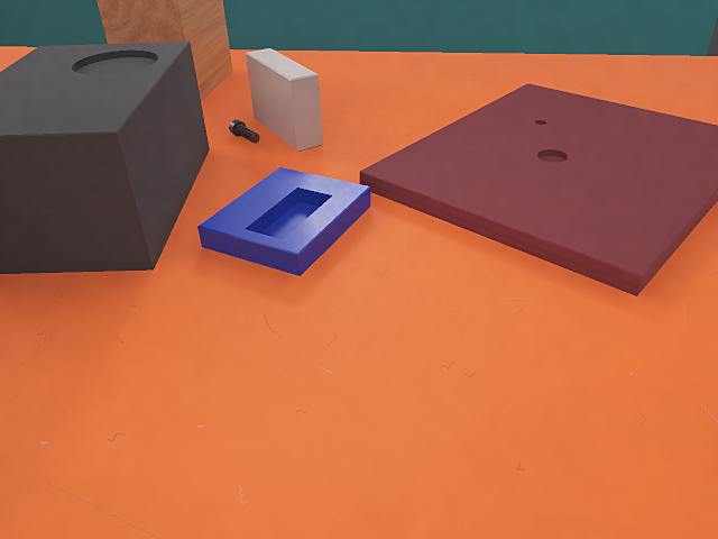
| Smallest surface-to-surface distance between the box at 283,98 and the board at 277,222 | 4.1 centimeters |
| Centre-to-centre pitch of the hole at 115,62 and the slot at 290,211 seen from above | 10.4 centimeters |
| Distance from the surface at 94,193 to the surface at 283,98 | 13.8 centimeters |
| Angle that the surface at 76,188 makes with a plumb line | 0 degrees |
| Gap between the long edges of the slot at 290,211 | 1.9 centimeters |
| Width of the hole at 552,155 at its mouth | 1.5 centimeters |
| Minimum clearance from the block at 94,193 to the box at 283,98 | 4.0 centimeters |
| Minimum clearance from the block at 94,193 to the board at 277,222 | 1.7 centimeters |
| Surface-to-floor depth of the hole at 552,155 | 0.4 centimeters |
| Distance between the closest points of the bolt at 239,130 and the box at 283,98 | 1.3 centimeters |
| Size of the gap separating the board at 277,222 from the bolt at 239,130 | 5.4 centimeters |
